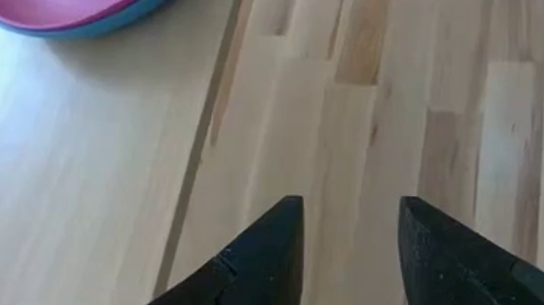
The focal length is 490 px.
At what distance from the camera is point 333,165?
40.4 centimetres

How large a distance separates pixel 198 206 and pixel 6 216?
159mm

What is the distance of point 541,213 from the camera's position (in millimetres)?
342

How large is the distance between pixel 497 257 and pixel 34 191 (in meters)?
0.290

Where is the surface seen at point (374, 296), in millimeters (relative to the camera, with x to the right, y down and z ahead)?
(76, 107, 363)

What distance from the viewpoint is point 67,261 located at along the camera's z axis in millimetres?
281

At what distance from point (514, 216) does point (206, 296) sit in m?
0.340

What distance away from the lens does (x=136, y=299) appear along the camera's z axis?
0.858ft

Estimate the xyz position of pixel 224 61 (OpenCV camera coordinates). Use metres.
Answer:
(-0.028, -0.056, 0.300)

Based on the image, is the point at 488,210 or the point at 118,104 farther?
the point at 488,210

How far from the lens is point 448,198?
36.6cm

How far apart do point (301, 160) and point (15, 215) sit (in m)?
0.211

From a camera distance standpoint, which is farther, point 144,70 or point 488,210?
point 488,210

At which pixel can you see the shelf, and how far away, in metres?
[53,191], 0.299 metres

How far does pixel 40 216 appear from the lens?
29.6 cm

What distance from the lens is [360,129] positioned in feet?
1.332

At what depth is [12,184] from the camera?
0.310 m

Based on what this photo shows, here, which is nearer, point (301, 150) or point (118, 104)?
point (118, 104)
